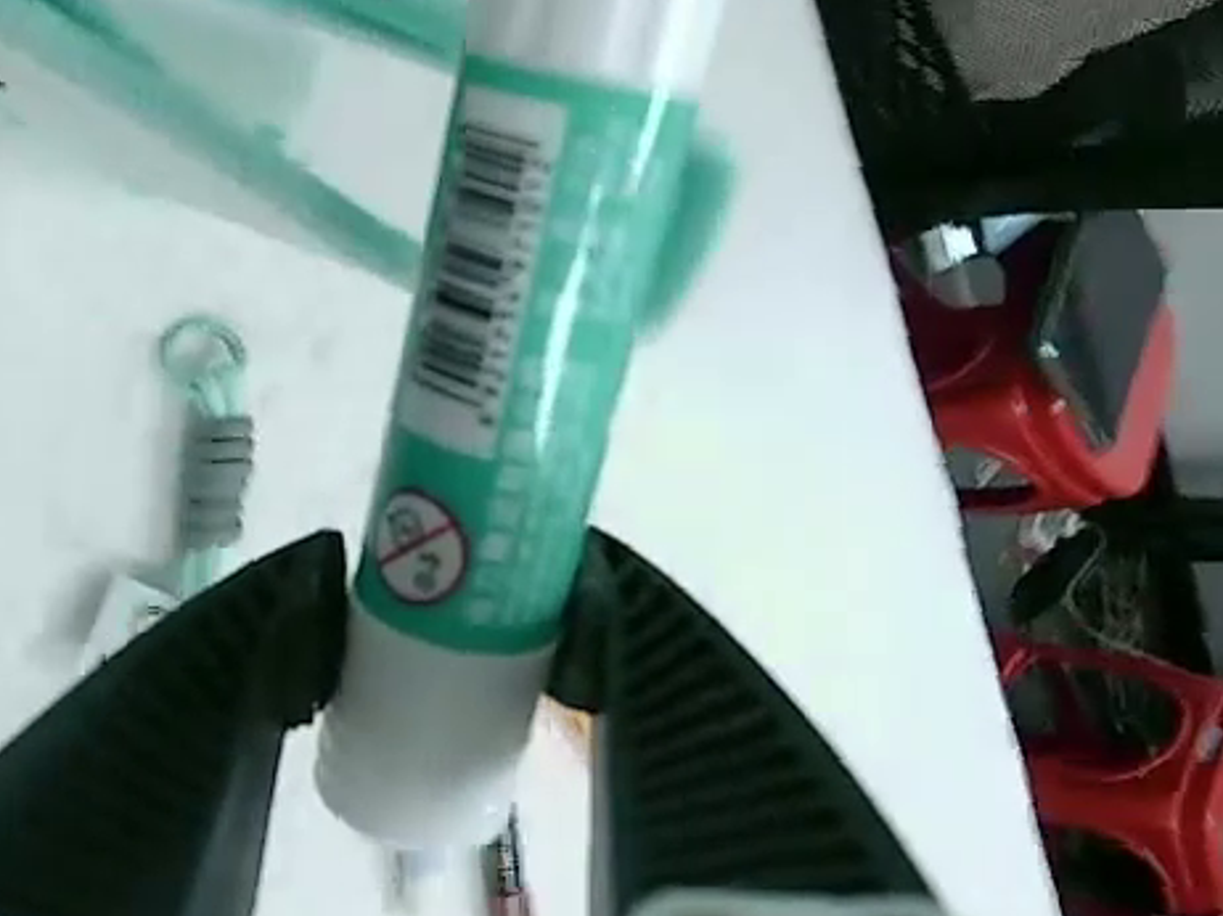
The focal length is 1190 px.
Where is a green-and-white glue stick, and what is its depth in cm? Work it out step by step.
Position in the image: (530, 292)
Edge pixels: (407, 350), (616, 397)
Size in pixels = √((616 - 407)² + (397 - 350)²) = 214 px
Actual size ≈ 2.1 cm
Distance = focal length · actual size / size in pixels = 1190 · 2.1 / 214 = 11.7 cm
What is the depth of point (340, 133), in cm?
38.5
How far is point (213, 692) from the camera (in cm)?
10.5
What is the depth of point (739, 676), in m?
0.11
